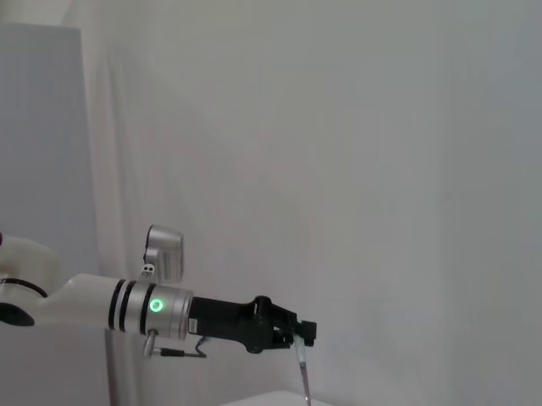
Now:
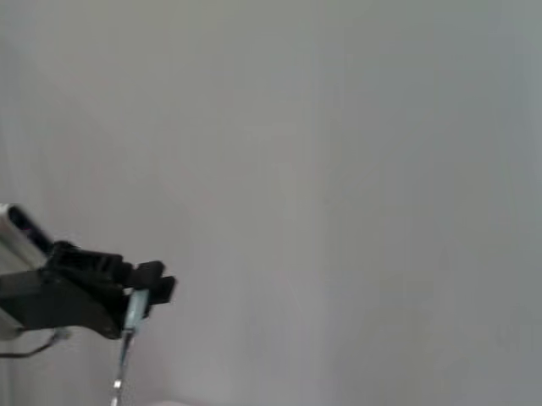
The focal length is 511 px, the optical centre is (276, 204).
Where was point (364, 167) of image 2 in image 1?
[488, 159]
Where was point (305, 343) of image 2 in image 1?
[424, 339]
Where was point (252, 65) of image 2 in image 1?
[365, 60]
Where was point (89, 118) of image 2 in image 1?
[205, 120]
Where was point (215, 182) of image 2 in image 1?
[327, 177]
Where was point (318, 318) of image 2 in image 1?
[437, 314]
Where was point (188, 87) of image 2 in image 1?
[299, 85]
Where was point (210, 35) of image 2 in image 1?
[321, 33]
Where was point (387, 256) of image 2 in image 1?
[515, 252]
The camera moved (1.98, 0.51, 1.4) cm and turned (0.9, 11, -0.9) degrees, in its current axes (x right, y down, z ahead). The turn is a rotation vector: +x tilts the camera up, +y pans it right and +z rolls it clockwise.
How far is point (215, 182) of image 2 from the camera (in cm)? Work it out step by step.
Same point in image 1: (327, 177)
Lens distortion: small
Without the rotation = (327, 177) rotated by (-0.9, -11, 0.9) degrees = (229, 185)
Disparity in x = 229 - 215 = 14 px
Pixels from centre = 229 - 276 = -47 px
Depth = (focal length * move right - pixels from centre * move ahead) / disparity = (511 * 1.98 - (-47) * 1.4) / 14 = (1011.78 - (-65.8)) / 14 = 1077.58 / 14 = 77.0 cm
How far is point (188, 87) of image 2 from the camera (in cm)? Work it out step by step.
Same point in image 1: (299, 85)
Lens distortion: small
Without the rotation = (299, 85) rotated by (-0.9, -11, 0.9) degrees = (202, 92)
Disparity in x = 202 - 188 = 14 px
Pixels from centre = 202 - 276 = -74 px
Depth = (focal length * move right - pixels from centre * move ahead) / disparity = (511 * 1.98 - (-74) * 1.4) / 14 = (1011.78 - (-103.6)) / 14 = 1115.38 / 14 = 79.7 cm
